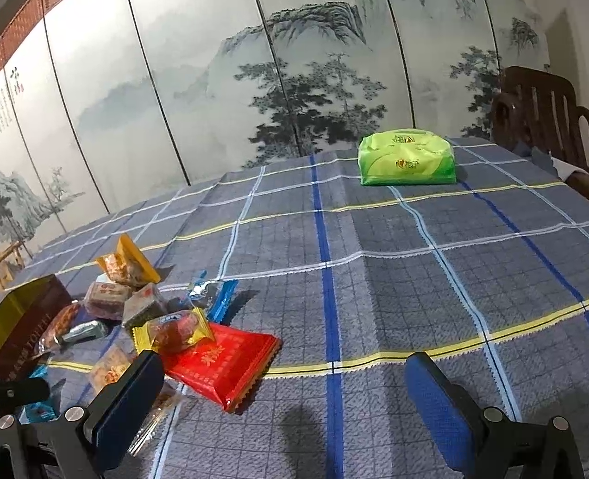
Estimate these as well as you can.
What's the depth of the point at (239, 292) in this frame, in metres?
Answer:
0.245 metres.
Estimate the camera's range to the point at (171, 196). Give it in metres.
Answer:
0.612 metres.
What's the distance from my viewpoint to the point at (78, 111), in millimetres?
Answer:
956 millimetres.
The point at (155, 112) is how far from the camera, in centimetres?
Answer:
100.1 centimetres.
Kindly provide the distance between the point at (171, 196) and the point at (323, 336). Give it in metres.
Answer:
0.550 metres.
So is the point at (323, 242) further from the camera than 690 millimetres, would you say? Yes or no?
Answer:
No.
